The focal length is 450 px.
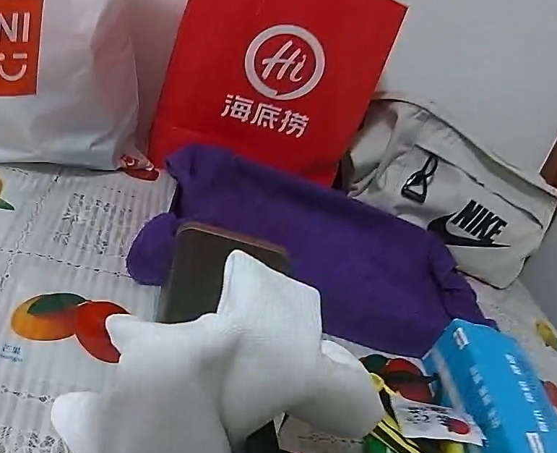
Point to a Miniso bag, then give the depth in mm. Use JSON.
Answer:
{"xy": [18, 18], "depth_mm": 287}

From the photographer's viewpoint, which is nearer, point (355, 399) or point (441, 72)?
point (355, 399)

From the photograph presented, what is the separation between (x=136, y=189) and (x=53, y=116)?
0.373 feet

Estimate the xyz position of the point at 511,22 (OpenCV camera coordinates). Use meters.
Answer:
(0.385, -0.350, 0.606)

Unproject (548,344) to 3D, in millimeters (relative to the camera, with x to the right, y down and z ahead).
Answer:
(397, 149, 542)

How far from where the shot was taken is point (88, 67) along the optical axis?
33.9cm

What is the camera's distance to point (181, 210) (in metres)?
0.387

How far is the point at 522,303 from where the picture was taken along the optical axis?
2.047 feet

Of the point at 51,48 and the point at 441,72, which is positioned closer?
the point at 51,48

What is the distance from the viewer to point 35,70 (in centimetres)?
31.8

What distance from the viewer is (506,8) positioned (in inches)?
23.27

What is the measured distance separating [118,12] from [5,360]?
0.303m

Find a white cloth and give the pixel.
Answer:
(213,396)

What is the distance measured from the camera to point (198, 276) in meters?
0.251

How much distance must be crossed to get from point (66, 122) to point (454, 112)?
0.577 metres

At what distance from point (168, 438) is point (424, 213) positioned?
52.1 centimetres

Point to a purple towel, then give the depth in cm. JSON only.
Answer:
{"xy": [306, 250], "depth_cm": 45.1}

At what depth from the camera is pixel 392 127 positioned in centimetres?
54.2

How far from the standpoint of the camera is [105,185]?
414mm
